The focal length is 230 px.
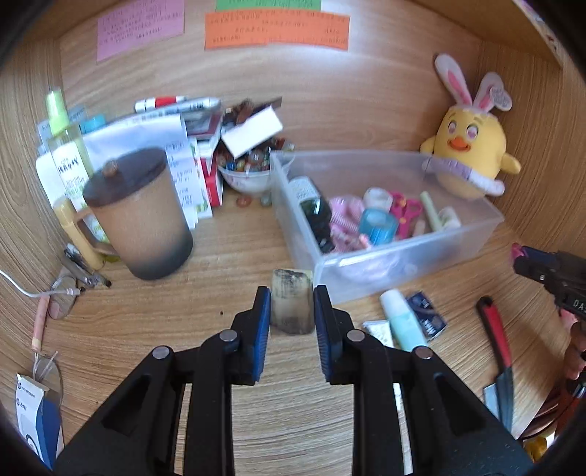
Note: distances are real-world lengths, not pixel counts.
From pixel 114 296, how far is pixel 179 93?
0.284 metres

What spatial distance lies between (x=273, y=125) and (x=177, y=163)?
0.124 meters

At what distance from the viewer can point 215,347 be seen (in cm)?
6.8

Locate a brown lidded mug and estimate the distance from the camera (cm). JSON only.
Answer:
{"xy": [141, 216], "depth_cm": 15.4}

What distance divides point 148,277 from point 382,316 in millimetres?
236

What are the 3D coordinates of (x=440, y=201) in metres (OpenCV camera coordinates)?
(0.230, -0.055, 0.295)

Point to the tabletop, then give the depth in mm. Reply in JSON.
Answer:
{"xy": [234, 252], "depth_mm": 239}

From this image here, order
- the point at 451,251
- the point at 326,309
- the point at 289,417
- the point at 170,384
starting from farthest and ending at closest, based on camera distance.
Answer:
the point at 451,251, the point at 289,417, the point at 326,309, the point at 170,384

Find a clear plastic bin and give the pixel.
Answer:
[403, 252]

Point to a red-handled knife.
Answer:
(494, 333)

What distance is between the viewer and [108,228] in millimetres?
146

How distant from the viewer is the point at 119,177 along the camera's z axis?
140 mm

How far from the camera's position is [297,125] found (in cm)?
32.7

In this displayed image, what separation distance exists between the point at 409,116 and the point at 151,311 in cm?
49.7

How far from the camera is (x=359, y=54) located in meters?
0.253

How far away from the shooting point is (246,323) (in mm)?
85

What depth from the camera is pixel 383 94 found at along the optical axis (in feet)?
1.010

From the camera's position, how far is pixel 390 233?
20.3cm

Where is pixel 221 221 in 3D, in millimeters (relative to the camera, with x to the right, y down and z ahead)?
(-91, -20, 275)

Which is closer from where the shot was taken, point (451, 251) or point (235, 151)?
point (451, 251)
